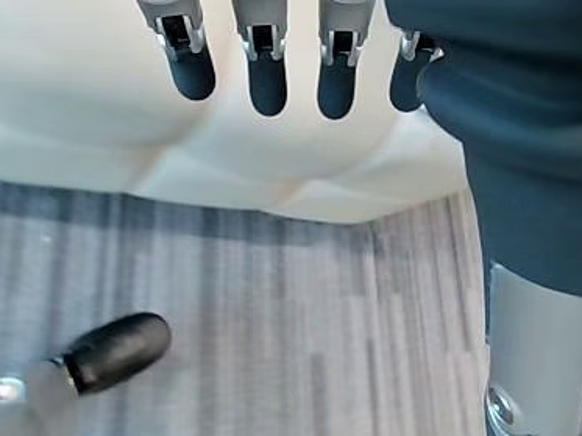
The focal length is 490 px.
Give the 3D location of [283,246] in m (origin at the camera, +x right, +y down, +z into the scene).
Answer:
(-0.013, 0.046, 0.806)

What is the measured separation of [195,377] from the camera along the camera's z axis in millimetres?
682

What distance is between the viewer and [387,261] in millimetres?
936

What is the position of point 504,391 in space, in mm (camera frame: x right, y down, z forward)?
(33, 27, 76)

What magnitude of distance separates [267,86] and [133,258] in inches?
21.10

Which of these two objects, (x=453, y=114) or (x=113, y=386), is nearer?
(x=453, y=114)

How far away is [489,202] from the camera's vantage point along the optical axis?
63 mm

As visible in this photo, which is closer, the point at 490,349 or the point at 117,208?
the point at 490,349

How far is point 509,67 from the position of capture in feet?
0.171

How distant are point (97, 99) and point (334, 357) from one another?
59.1 cm

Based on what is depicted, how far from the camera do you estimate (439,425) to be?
91.8 centimetres

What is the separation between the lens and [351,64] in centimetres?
17.7

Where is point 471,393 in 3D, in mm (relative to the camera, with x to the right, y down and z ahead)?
(366, 353, 993)

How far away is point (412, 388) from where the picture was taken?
90.0 cm

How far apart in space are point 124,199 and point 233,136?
1.000 ft

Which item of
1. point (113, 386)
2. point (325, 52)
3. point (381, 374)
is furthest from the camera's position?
point (381, 374)

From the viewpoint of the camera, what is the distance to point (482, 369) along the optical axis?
1.030 m

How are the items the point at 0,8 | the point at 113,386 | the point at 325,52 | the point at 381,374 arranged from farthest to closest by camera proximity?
the point at 381,374 → the point at 113,386 → the point at 0,8 → the point at 325,52

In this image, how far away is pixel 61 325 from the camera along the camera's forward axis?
2.011 feet

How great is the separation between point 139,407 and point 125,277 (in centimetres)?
16.6

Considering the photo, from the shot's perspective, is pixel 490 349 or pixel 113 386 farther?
pixel 113 386

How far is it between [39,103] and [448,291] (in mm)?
865

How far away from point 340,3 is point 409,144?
1.204 ft
